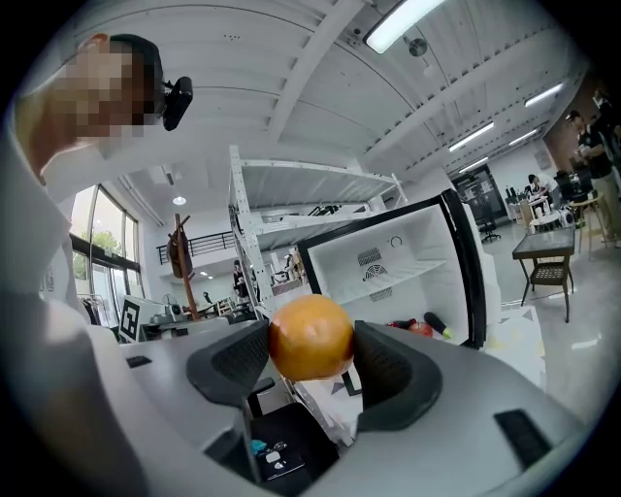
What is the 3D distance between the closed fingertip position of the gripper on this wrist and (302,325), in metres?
0.021

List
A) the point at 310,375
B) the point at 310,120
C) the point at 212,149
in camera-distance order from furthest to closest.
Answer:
the point at 310,120 > the point at 212,149 > the point at 310,375

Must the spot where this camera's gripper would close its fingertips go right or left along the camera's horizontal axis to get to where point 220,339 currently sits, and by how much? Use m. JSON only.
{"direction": "left", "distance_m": 0.037}

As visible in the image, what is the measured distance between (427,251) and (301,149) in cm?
189.5

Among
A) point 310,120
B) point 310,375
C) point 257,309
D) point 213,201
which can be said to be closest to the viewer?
point 310,375

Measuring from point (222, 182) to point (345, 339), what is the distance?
5352 mm

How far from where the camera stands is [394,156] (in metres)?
2.758

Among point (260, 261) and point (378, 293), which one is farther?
point (260, 261)

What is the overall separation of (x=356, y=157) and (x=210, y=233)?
5.850m

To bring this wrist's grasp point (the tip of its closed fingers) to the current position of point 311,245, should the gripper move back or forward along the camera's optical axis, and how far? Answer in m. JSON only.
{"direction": "forward", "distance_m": 0.243}

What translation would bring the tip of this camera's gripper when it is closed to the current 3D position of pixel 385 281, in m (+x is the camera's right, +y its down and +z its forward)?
(0.229, 0.042, 0.301)

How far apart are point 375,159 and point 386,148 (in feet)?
1.568

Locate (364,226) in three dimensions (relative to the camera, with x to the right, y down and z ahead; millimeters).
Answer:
(126, -54, 336)

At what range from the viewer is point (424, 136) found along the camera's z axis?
2.112 metres

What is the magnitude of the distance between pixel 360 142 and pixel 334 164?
68.4 cm

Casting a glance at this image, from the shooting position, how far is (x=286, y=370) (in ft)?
0.266

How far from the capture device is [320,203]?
5.561 feet

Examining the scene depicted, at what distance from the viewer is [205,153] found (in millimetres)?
1260

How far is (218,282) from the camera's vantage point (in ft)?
17.686

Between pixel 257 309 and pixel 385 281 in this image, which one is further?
pixel 257 309

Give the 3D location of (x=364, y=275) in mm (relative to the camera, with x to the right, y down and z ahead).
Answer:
(196, 96, 522)

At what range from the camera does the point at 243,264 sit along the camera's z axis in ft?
3.646

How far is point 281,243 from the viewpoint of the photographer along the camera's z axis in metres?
1.193

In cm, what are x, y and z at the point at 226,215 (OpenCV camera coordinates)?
(-358.5, -144.8, 560.8)

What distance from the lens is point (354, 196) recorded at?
1803 millimetres

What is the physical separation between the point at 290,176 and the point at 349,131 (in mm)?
1703

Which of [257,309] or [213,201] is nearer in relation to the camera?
[257,309]
